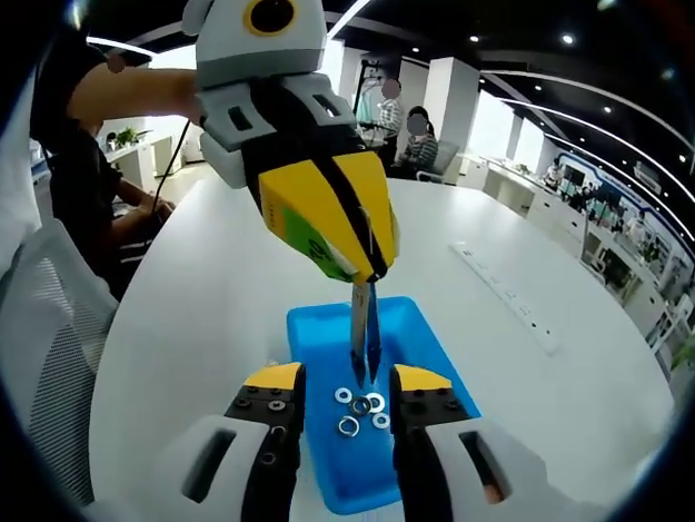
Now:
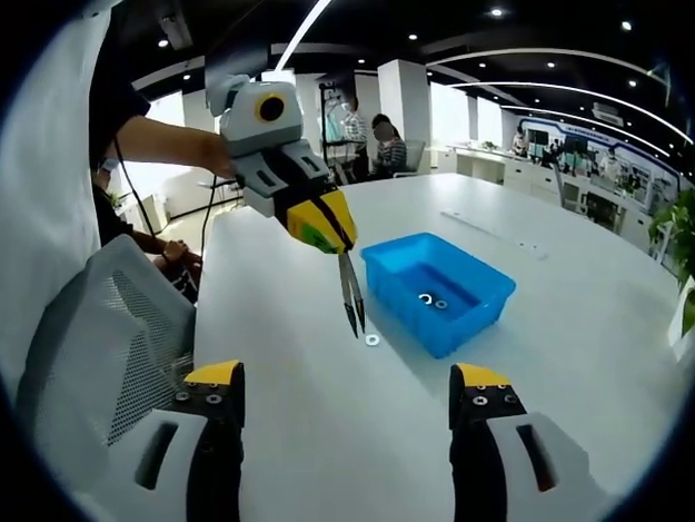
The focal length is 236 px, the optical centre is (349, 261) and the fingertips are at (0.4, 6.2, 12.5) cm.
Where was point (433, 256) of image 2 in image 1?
[405, 331]
